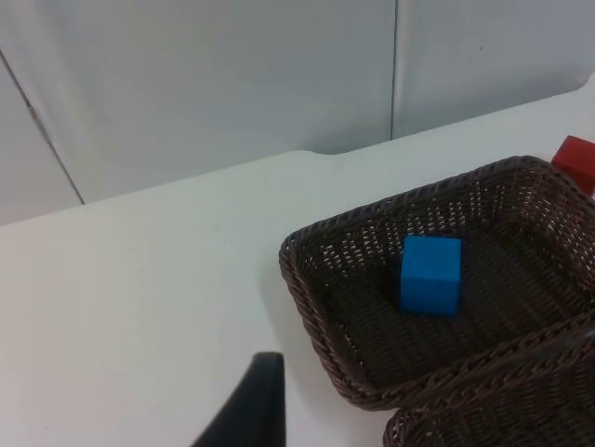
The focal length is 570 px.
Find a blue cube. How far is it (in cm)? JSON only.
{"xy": [430, 270], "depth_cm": 49.3}
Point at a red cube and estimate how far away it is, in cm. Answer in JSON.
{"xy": [573, 158], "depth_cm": 59.7}
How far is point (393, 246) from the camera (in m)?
0.568
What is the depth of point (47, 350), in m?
0.558
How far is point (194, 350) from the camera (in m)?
0.543
